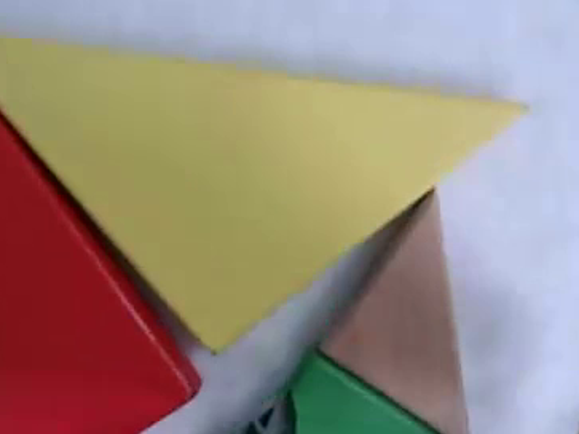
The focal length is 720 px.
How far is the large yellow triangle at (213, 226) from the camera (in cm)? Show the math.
True size ~ 4.7 cm
Edges: (199, 340), (233, 65)
Size in pixels = sqrt((233 - 199)**2 + (340 - 65)**2) = 277 px
Depth = focal length * true size / size in pixels = 720 * 4.7 / 277 = 12.2 cm
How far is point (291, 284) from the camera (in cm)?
12.5
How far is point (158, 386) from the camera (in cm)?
12.8
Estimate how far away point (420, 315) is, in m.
0.12
